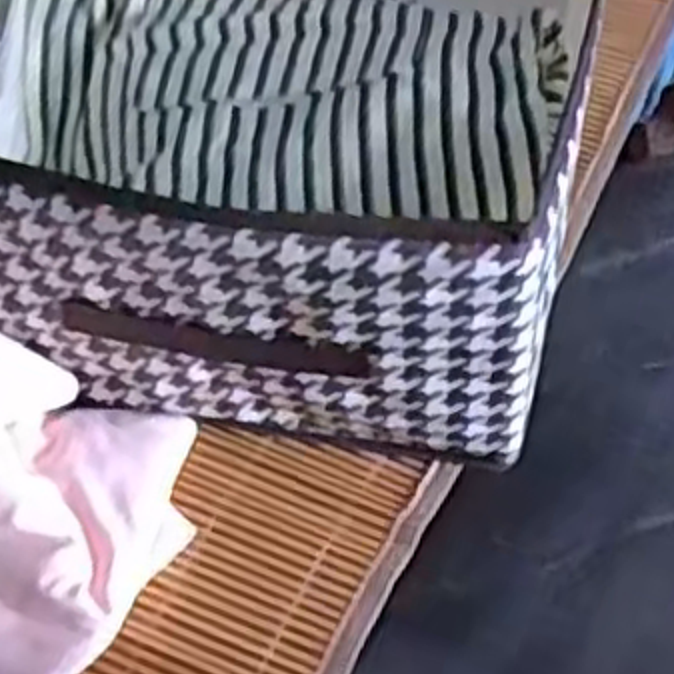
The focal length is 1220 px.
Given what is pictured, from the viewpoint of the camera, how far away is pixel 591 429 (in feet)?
3.69

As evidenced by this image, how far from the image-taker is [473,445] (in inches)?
23.99

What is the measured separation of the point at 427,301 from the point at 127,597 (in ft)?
0.67

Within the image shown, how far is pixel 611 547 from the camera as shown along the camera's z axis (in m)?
1.08

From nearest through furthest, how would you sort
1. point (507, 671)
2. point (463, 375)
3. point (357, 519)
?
point (463, 375) → point (357, 519) → point (507, 671)

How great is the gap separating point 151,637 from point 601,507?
0.60 metres

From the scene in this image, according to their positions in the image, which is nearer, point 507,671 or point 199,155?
point 199,155

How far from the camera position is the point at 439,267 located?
49.2 centimetres

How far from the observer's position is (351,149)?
1.800 feet

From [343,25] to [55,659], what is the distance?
0.33m

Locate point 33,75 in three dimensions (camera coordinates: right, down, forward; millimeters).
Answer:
(-156, -135, 638)

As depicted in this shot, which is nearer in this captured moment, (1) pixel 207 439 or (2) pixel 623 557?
(1) pixel 207 439

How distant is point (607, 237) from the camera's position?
125.4 cm

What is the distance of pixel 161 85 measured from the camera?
1.987ft

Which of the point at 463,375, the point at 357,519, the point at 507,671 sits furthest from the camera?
the point at 507,671

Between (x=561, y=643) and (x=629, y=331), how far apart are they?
317 millimetres

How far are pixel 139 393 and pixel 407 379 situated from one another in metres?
0.15

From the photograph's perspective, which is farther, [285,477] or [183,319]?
[285,477]

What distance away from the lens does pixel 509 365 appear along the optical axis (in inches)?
21.85

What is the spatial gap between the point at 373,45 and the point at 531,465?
59.1 centimetres

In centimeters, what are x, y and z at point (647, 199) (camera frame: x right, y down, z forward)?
(33.2, -14.8, 128.5)

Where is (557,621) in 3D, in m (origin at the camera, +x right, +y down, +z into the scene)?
(0.192, 0.248, 1.058)

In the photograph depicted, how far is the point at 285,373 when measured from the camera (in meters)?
0.59
